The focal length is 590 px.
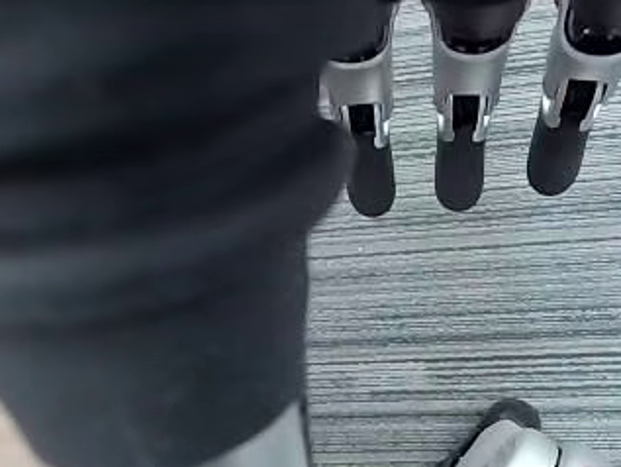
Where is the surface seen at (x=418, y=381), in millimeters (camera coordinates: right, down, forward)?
(109, 150, 583)

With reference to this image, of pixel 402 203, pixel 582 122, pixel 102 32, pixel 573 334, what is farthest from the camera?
pixel 402 203

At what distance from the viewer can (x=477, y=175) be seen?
0.663 feet

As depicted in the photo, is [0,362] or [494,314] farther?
[494,314]

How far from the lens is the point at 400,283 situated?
0.621 m

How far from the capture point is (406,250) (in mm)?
630

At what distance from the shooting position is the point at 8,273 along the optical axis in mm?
46

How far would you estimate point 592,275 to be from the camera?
0.565 metres

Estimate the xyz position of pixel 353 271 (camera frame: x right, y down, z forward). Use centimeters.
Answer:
(4.6, 4.1, 64.0)

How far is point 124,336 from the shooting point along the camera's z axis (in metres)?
0.048

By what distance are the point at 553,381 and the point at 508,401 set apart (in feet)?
0.166

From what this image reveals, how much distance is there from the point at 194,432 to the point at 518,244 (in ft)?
1.930

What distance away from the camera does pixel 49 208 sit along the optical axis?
0.045 meters

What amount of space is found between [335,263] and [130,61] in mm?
607

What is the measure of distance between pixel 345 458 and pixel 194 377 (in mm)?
572

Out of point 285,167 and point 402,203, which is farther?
point 402,203

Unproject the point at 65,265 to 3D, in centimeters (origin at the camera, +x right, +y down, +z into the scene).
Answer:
(-1.7, 0.3, 4.6)

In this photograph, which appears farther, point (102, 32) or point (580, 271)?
point (580, 271)

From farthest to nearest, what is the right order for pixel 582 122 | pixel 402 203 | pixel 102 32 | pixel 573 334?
1. pixel 402 203
2. pixel 573 334
3. pixel 582 122
4. pixel 102 32

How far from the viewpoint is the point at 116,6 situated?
4.3cm

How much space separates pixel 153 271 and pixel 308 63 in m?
0.022

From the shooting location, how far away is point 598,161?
599 mm
